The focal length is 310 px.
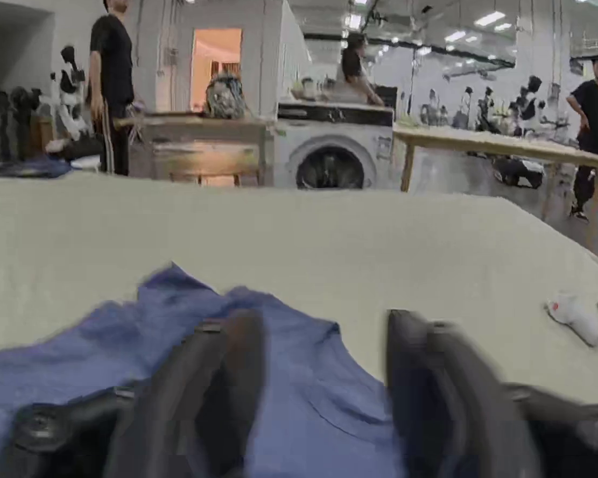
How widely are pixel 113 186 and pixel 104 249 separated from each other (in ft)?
1.613

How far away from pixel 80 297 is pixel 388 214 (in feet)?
2.458

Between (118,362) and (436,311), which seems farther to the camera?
(436,311)

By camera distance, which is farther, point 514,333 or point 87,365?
point 514,333

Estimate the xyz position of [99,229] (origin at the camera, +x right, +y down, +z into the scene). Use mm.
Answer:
(-473, -1, 635)

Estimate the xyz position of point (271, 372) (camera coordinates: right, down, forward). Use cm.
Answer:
(-3.5, 16.2, 35.1)

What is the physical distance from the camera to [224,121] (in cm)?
153.9

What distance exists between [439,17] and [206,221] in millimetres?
9181

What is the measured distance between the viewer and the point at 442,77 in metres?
6.810

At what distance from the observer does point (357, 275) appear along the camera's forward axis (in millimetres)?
549

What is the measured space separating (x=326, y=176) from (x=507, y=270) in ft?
3.734

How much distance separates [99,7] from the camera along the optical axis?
372.5cm

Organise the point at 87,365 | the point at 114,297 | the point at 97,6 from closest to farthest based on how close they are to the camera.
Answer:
the point at 87,365, the point at 114,297, the point at 97,6

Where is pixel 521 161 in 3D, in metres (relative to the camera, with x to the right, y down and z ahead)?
(3.069, -0.943, 3.367)

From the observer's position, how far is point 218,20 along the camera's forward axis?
204.75 inches

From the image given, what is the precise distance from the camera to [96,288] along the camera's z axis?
0.451 metres

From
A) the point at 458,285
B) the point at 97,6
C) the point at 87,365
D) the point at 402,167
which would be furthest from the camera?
the point at 97,6

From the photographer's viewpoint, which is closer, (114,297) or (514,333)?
(514,333)

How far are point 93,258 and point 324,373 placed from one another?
1.575ft

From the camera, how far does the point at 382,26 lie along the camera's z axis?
6873 millimetres

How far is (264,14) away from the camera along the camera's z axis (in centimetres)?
510.3

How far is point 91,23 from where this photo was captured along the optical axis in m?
3.700

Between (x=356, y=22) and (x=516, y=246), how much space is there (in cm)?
877.2
